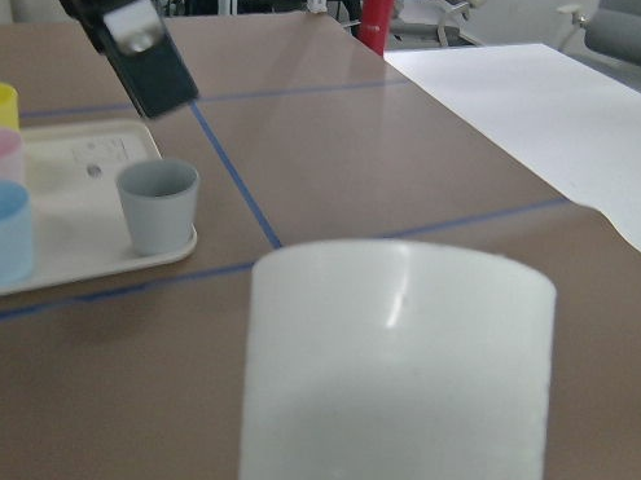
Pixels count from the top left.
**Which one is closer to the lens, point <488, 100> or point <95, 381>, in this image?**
point <95, 381>

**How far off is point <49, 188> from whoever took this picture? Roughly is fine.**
0.68 meters

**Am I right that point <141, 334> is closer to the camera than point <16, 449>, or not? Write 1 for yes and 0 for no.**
0

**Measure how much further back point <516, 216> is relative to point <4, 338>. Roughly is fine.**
0.23 meters

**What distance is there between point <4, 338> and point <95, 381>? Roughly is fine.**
0.09 meters

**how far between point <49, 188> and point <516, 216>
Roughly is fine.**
0.55 meters

